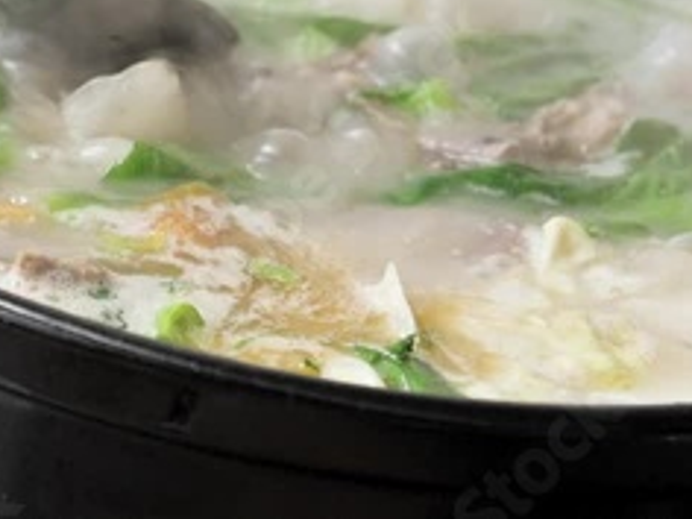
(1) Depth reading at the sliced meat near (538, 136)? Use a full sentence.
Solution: The image puts the sliced meat near (538, 136) at a depth of 57.2cm.
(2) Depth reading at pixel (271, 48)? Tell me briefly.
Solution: The image puts pixel (271, 48) at a depth of 60.0cm.
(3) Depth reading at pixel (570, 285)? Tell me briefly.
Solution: The image puts pixel (570, 285) at a depth of 51.6cm.
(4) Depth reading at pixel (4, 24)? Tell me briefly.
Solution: The image puts pixel (4, 24) at a depth of 56.8cm.
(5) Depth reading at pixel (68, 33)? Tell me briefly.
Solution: The image puts pixel (68, 33) at a depth of 56.0cm.
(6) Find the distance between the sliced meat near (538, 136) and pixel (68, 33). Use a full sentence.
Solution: The actual distance between the sliced meat near (538, 136) and pixel (68, 33) is close to 10.4cm.
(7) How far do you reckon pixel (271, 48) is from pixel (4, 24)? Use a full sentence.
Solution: In the real scene, pixel (271, 48) and pixel (4, 24) are separated by 6.5cm, point to point.
